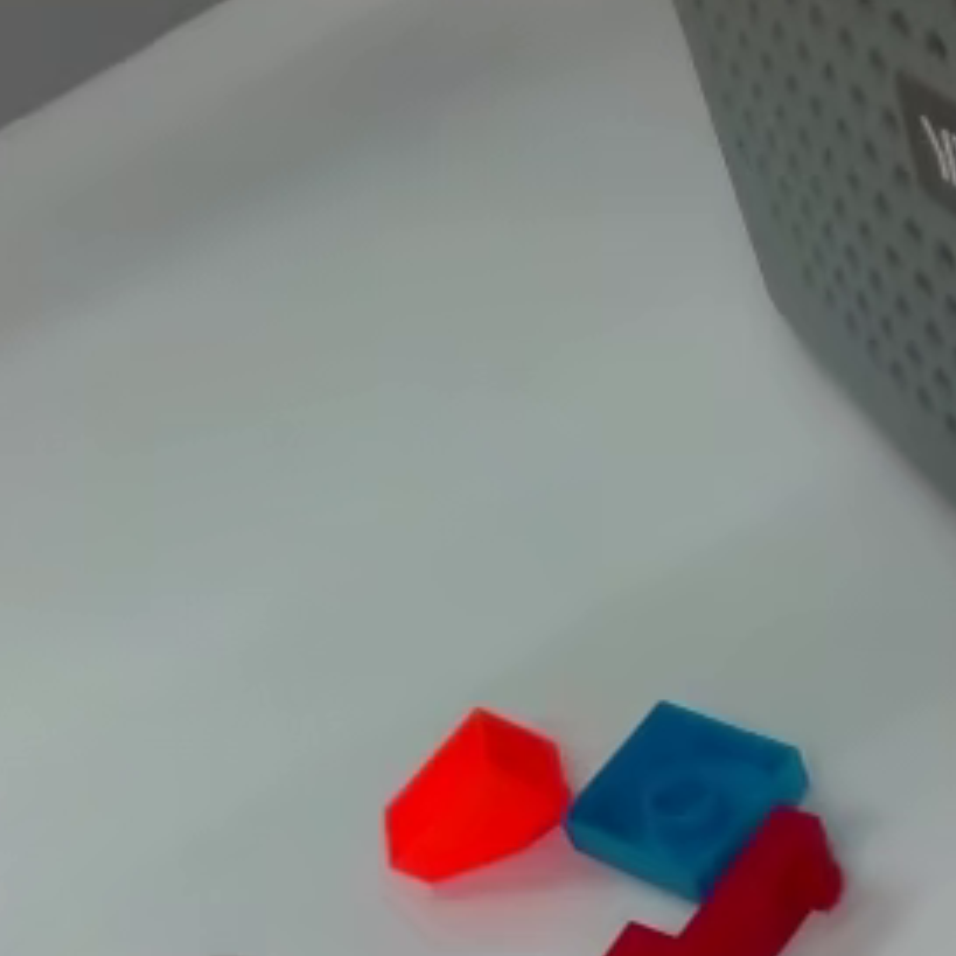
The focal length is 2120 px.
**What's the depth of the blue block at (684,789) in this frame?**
38.1 cm

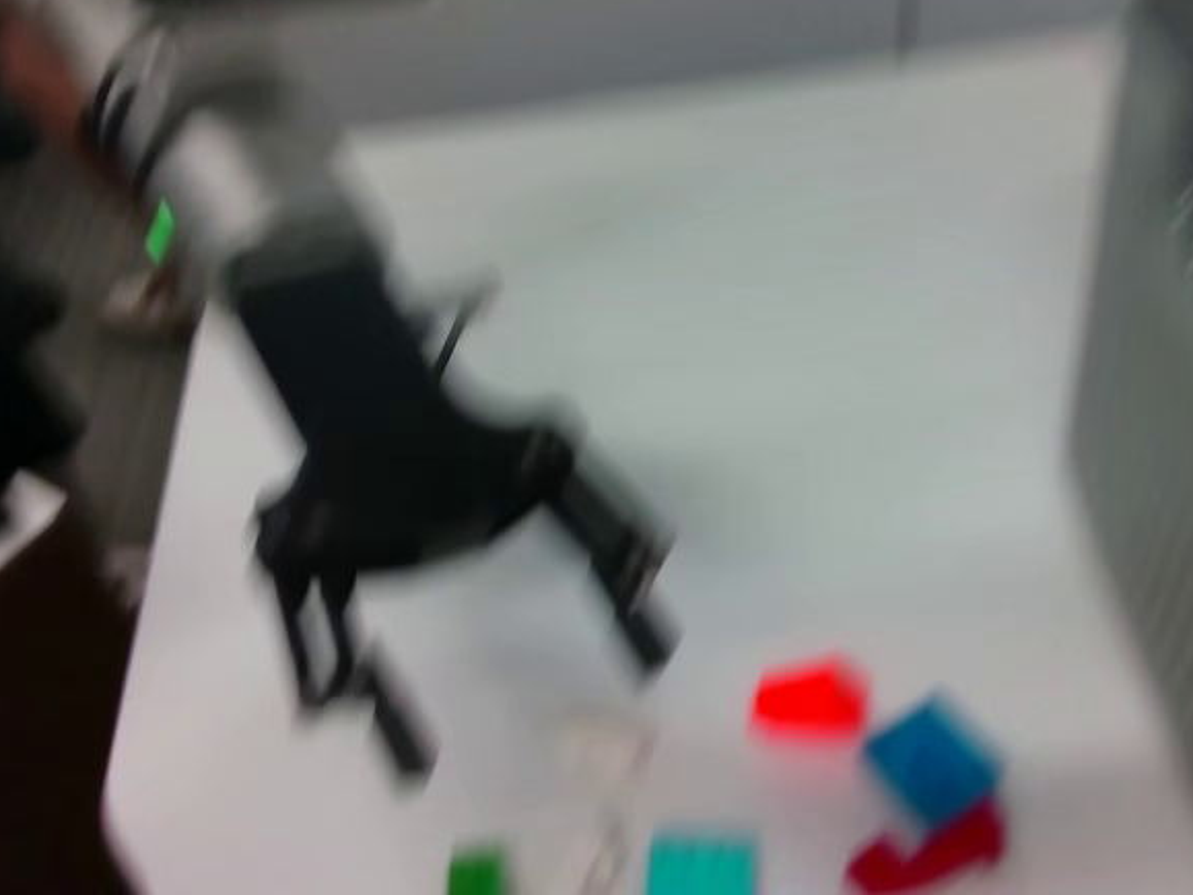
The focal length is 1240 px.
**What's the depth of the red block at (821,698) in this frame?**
42.8 cm

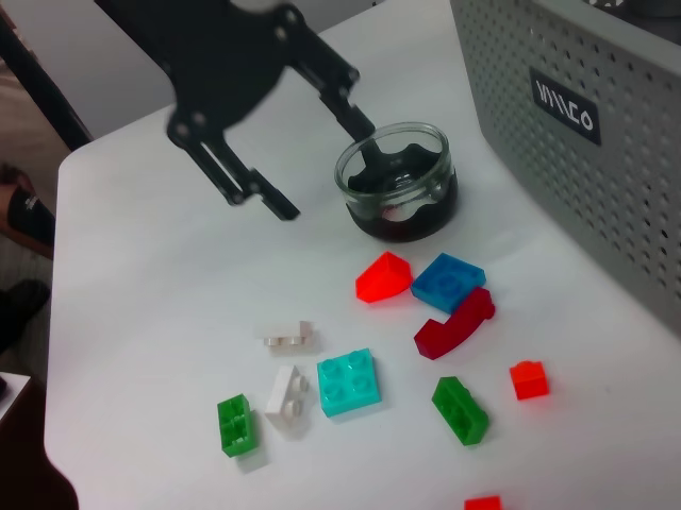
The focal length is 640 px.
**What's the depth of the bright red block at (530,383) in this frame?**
31.5 cm

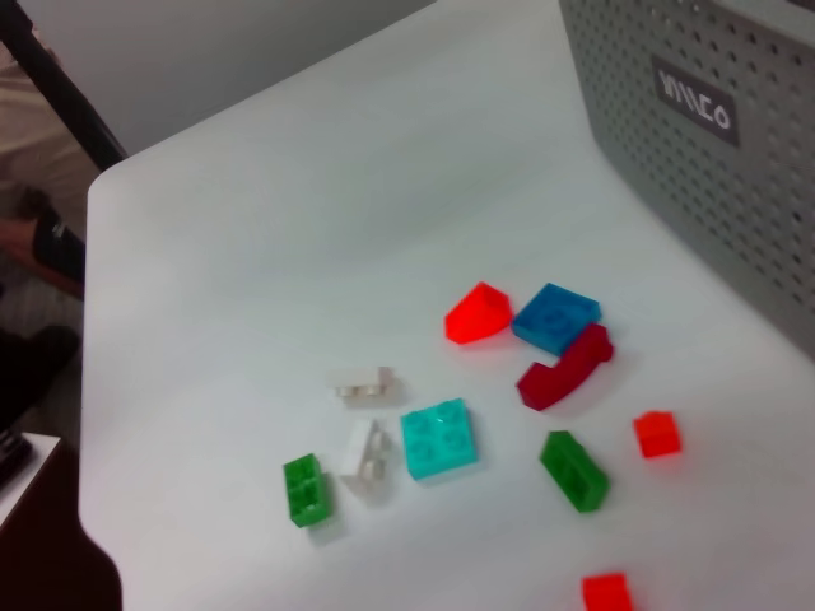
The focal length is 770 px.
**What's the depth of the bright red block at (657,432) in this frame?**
31.2 cm

